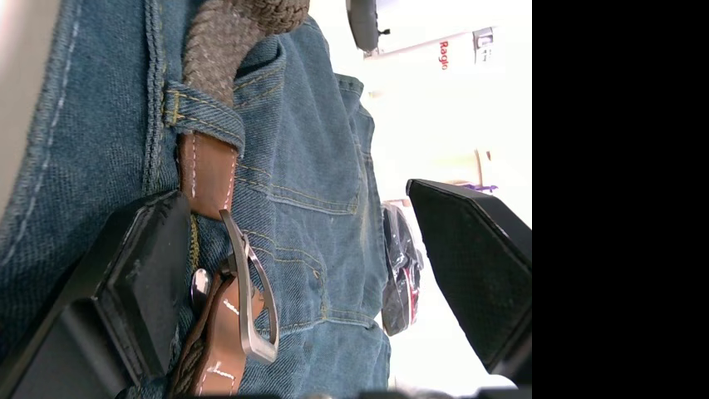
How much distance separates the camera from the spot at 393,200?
21.6 inches
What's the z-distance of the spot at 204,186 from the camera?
4.2 inches
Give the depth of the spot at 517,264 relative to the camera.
2.4 inches
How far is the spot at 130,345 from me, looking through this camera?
2.4 inches
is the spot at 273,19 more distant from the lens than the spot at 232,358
yes
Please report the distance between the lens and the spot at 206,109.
4.2 inches
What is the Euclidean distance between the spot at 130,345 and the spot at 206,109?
2.8 inches
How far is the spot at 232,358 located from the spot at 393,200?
20.0 inches
